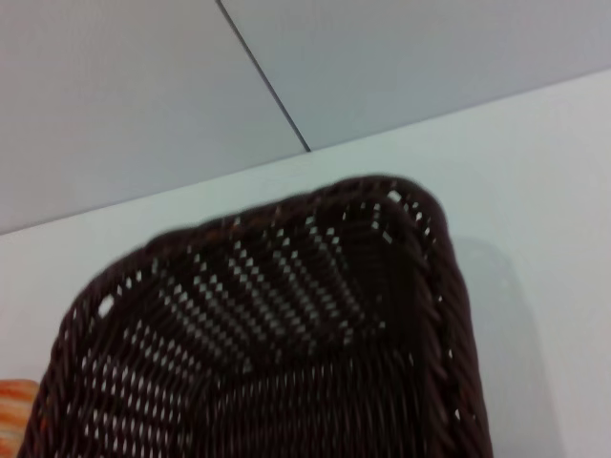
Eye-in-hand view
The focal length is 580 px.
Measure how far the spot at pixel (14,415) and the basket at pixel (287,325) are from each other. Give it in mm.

187 millimetres

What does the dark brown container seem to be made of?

It seems to be made of woven wicker or a wicker-like plastic.

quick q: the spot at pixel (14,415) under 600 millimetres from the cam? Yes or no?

yes

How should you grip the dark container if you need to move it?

Grip it gently but firmly by its thick rim, and avoid squeezing hard enough to bend the sides.

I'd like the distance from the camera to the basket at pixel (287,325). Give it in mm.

375 millimetres

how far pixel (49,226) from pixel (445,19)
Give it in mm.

461 millimetres

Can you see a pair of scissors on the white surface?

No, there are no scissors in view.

